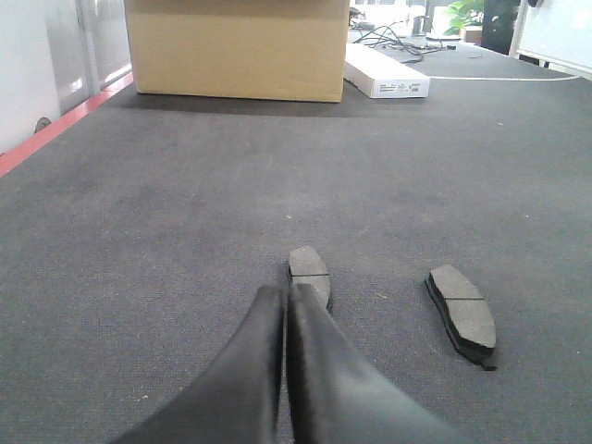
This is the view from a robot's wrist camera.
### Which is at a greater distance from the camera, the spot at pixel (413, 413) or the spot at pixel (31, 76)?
spot at pixel (31, 76)

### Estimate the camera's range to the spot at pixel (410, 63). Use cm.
155.0

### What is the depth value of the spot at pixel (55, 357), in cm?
32.2

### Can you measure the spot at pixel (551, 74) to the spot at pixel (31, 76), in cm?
143.4

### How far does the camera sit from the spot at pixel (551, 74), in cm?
142.9

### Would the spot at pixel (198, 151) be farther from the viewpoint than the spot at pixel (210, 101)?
No.

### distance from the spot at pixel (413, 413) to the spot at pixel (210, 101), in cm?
96.6

